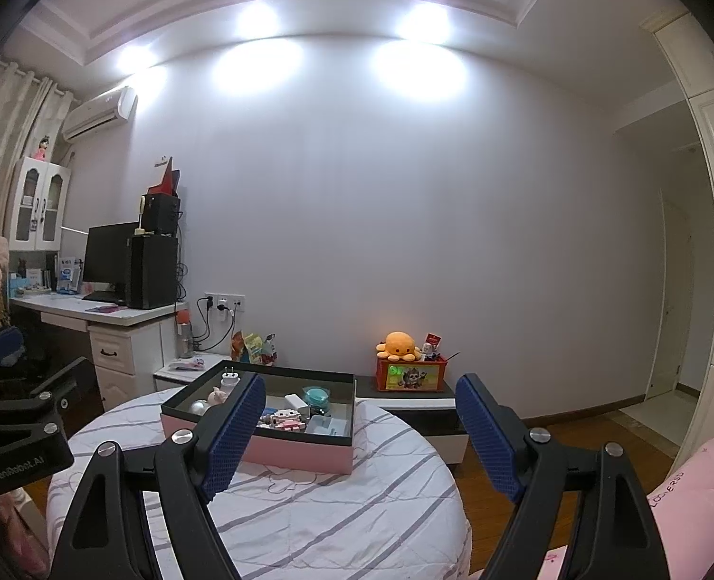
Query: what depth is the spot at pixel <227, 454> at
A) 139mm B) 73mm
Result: B)
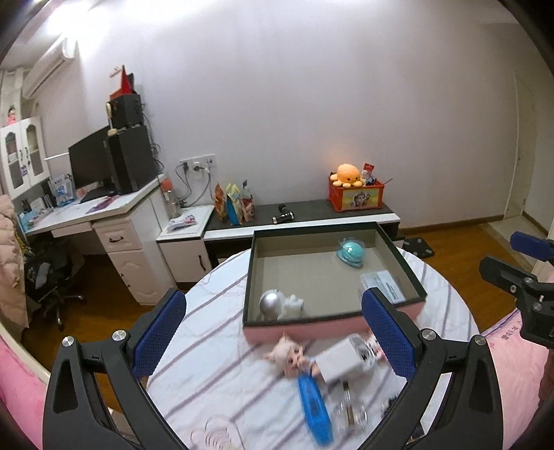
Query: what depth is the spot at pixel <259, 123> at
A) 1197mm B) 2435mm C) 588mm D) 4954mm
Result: A)
